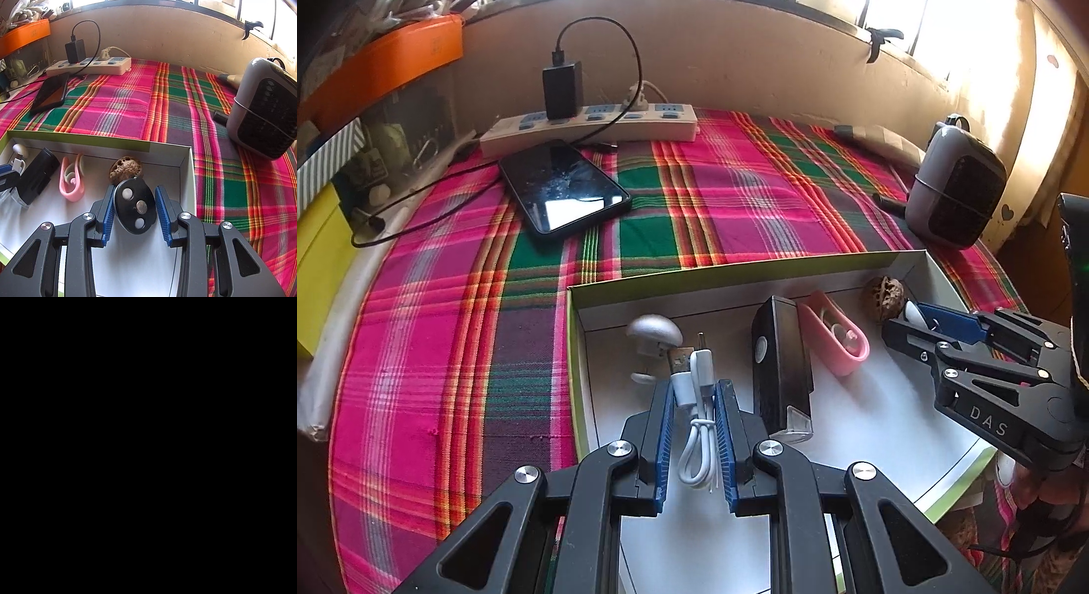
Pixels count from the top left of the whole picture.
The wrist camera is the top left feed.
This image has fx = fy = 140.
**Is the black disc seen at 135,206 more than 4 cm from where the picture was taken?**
Yes.

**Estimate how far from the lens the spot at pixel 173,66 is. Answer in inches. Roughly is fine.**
Maybe 14 in.

